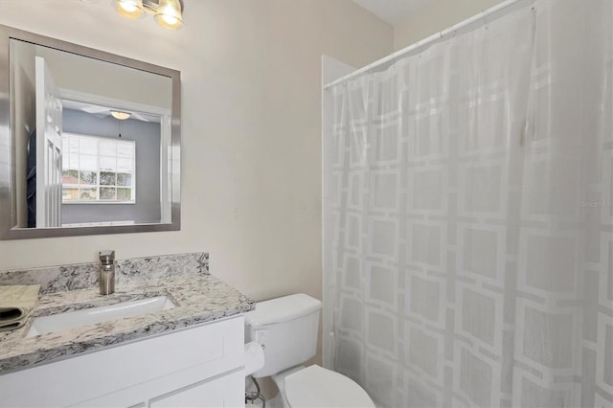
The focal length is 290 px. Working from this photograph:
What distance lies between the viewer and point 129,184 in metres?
1.26

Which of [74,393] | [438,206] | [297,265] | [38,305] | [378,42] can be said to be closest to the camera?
[74,393]

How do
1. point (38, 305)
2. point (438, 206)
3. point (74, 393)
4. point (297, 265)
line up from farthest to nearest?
point (297, 265) → point (438, 206) → point (38, 305) → point (74, 393)

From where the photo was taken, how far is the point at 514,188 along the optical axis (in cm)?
106

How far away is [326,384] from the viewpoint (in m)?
1.40

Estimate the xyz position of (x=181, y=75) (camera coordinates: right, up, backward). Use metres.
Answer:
(-0.58, 0.59, -1.35)

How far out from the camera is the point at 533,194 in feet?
3.30

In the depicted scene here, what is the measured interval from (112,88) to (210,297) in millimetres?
958

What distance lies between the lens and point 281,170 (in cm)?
167

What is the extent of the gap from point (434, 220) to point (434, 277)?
10.2 inches

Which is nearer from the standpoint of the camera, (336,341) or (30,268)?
(30,268)

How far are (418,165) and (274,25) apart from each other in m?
1.11

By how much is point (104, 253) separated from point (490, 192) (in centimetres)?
152

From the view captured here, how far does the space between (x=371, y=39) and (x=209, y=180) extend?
157 centimetres

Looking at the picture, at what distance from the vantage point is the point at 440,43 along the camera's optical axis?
4.25 ft

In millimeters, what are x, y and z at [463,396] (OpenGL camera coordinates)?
(660, -813, -1229)

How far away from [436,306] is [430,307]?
0.03 m

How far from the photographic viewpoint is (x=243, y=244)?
5.07ft

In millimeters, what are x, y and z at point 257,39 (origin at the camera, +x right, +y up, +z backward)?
(-266, 885, -1573)

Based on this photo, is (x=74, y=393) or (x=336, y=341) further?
(x=336, y=341)

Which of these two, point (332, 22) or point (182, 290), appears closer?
point (182, 290)

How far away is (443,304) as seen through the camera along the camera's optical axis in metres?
1.29

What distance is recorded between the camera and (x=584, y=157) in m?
0.92
